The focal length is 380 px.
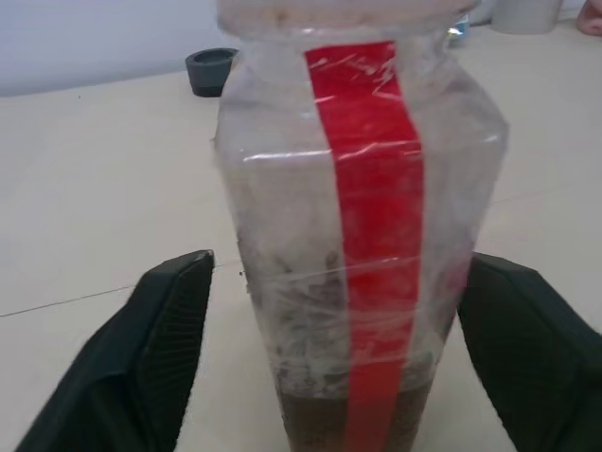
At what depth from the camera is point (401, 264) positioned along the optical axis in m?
0.06

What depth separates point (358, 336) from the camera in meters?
0.07

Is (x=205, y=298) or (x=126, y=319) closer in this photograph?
(x=126, y=319)

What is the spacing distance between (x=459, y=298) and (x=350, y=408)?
35 millimetres

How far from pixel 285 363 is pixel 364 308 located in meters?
0.02

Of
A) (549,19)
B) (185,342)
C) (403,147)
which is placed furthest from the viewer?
(549,19)

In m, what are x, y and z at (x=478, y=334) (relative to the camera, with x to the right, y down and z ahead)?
(0.039, 0.024, 0.082)

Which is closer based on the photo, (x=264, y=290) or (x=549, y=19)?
(x=264, y=290)

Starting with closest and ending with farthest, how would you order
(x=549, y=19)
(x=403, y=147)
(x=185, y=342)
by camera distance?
(x=403, y=147), (x=185, y=342), (x=549, y=19)

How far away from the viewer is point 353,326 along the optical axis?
0.222 ft

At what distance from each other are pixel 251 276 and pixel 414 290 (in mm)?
29

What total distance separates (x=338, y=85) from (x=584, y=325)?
0.06 meters

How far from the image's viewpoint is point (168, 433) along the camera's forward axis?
68 millimetres

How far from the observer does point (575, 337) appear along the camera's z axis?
60mm

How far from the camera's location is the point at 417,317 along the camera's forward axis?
71mm

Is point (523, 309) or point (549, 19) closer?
point (523, 309)

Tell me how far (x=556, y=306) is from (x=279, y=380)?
0.187 ft

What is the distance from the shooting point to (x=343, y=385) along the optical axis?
81 millimetres

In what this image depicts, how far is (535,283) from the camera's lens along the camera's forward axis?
2.82 inches

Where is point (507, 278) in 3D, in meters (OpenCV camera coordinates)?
(0.040, 0.010, 0.073)

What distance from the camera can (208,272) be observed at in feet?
0.31

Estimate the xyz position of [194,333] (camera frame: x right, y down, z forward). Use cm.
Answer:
(-2.3, 2.3, 8.2)
